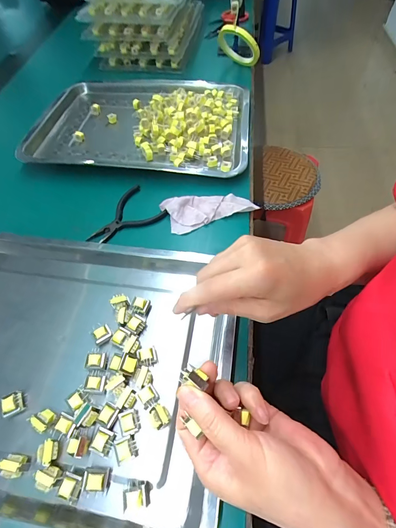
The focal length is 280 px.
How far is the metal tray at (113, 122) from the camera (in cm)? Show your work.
Endpoints: (20, 143), (248, 162)
Real span ≈ 43.0 cm
Span in the image = √((248 − 20)² + (162 − 143)²) = 229 px
Depth = focal length × real span ÷ span in the image = 280 × 43.0 ÷ 229 = 52.6 cm
